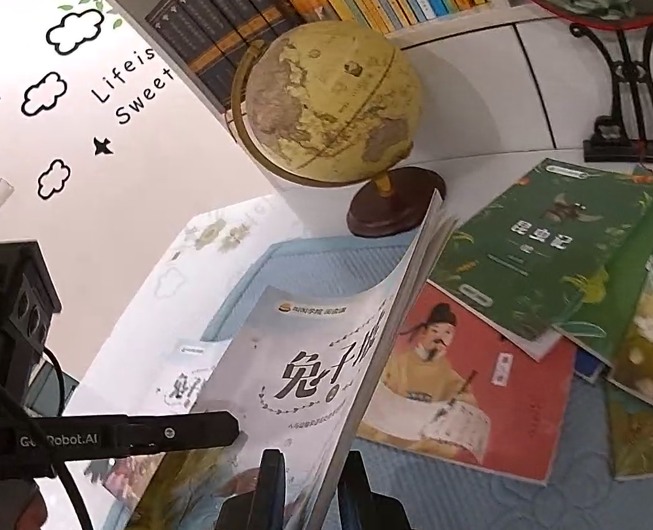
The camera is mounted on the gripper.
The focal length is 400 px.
the spot at pixel (x=451, y=291)-the spot at pixel (x=109, y=494) closer to camera: The spot at pixel (x=451, y=291).
the spot at pixel (x=150, y=209) z-depth: 178.2 centimetres.
the spot at pixel (x=140, y=61) depth (from camera): 175.5 centimetres.
the spot at pixel (x=109, y=494)–the spot at pixel (x=150, y=209) distance: 156.6 centimetres.
Distance (the spot at pixel (x=47, y=208), the spot at pixel (x=140, y=61)): 89.6 centimetres.
estimated depth of the spot at pixel (x=322, y=217): 64.4 centimetres.
real distance the spot at pixel (x=431, y=136) to the spot at pixel (x=322, y=217): 21.2 centimetres.
